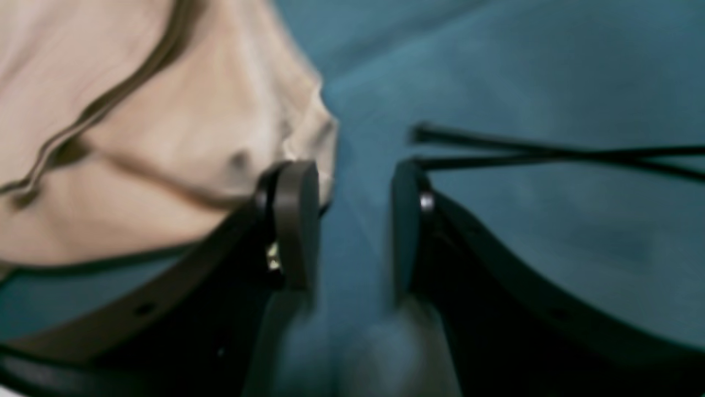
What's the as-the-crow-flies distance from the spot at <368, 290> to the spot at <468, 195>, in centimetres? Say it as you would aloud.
six centimetres

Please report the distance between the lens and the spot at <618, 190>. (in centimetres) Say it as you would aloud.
ten centimetres

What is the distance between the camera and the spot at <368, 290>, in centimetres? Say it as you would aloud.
thirteen centimetres

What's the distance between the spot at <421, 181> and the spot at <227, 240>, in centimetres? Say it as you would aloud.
five centimetres

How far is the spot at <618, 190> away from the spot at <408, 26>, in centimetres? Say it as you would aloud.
ten centimetres

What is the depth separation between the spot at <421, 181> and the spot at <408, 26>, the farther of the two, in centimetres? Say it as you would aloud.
three centimetres

